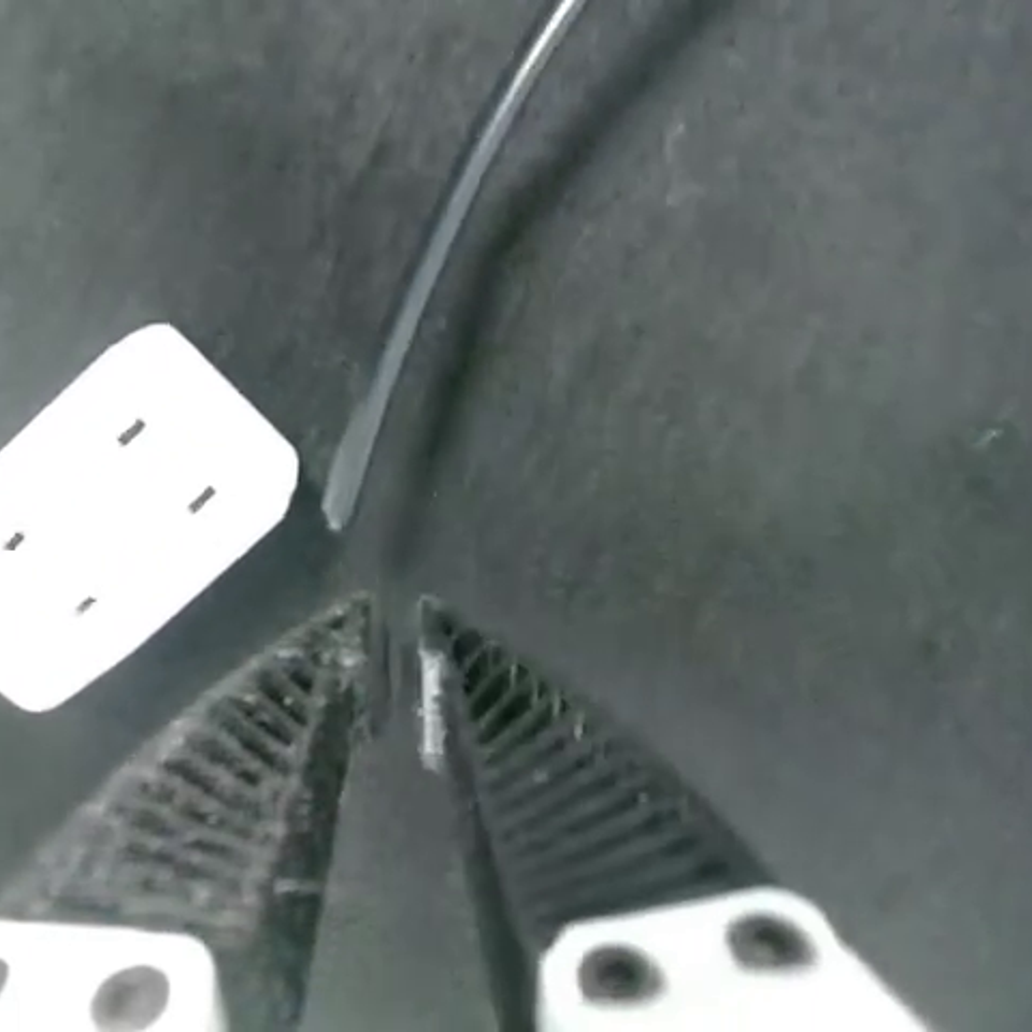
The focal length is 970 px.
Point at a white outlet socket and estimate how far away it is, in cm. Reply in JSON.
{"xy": [95, 519], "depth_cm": 12.5}
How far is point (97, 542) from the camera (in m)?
0.12
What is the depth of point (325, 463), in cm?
14.0
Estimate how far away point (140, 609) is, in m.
0.13
